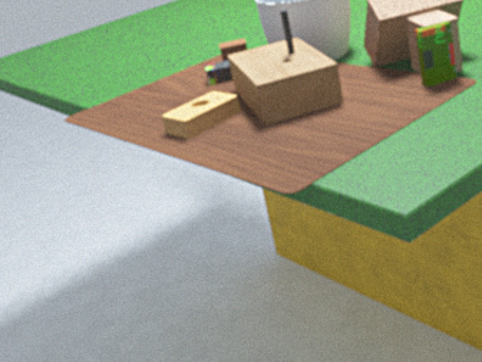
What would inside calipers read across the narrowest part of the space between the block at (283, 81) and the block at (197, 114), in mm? 15
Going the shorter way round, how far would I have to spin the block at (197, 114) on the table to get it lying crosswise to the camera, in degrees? 42
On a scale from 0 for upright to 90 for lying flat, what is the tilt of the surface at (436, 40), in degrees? 0
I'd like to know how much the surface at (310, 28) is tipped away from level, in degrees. 85
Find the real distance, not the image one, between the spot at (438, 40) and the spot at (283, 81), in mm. 195
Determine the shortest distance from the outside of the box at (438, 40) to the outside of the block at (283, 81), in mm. 101
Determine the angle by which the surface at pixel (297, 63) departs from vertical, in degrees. 90
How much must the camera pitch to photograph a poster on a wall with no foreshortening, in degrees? 25
